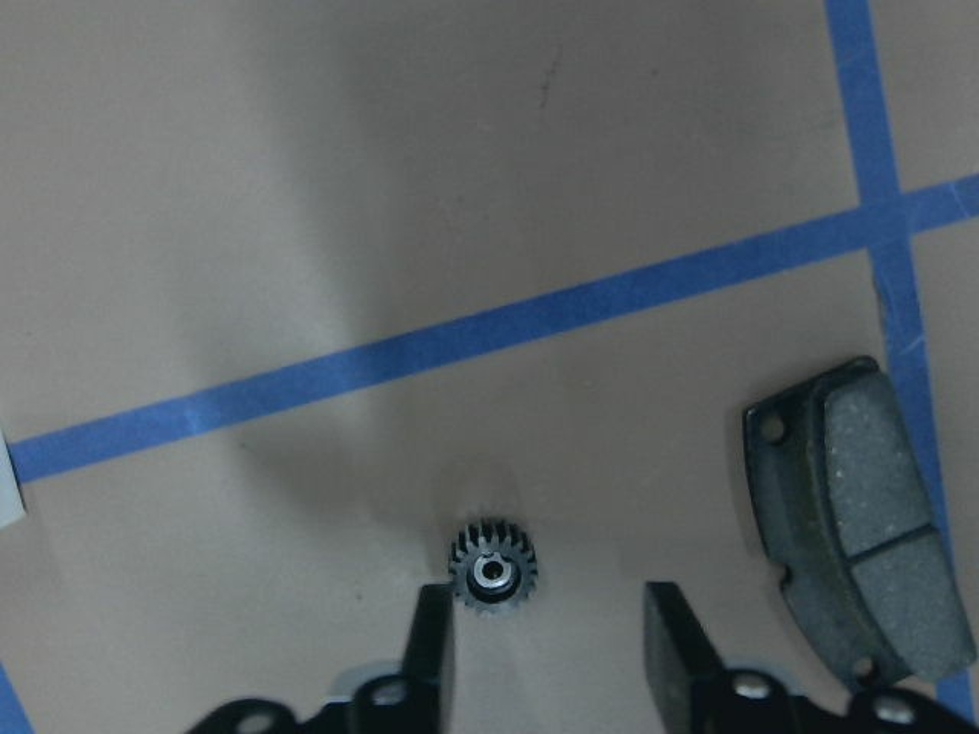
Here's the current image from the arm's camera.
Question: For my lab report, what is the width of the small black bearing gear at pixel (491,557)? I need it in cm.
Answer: 2 cm

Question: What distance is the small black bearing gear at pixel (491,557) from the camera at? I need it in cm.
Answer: 17 cm

